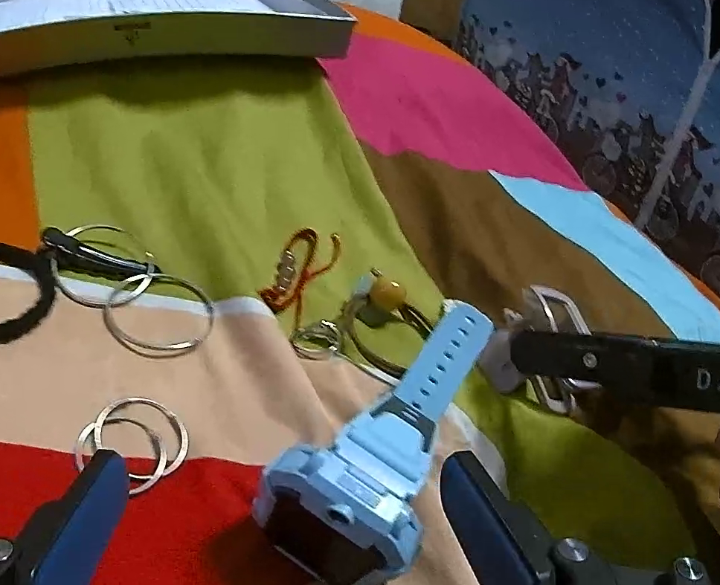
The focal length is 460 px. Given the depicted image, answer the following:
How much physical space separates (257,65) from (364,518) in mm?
304

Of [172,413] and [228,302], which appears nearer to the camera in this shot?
[172,413]

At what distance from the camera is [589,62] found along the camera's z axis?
2.889ft

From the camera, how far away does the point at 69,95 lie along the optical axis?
217 mm

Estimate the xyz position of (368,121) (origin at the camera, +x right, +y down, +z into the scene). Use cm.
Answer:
(1.0, -12.9, 33.1)

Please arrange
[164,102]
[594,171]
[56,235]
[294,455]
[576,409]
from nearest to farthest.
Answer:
1. [294,455]
2. [56,235]
3. [576,409]
4. [164,102]
5. [594,171]

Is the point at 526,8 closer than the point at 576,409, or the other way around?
the point at 576,409

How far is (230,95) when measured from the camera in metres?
0.277

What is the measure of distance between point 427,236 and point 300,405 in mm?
161

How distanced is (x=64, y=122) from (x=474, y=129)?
34.8 centimetres

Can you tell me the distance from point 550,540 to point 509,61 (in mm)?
1257

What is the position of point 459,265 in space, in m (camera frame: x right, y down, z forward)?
(0.059, -0.016, 0.268)

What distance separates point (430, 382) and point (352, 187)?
0.536 feet

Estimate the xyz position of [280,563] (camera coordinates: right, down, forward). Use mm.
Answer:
(-20, 76, 111)

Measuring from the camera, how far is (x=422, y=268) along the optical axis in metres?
0.270

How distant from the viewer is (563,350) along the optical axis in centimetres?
15.2

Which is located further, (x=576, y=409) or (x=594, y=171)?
(x=594, y=171)

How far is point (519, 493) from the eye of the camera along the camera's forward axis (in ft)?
0.512

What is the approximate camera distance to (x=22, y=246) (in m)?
0.155

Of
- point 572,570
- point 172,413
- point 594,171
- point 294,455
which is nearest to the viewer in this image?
point 572,570

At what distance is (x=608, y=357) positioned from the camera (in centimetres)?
13.4

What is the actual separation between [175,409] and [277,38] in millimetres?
251

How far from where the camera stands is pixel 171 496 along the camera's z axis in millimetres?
115
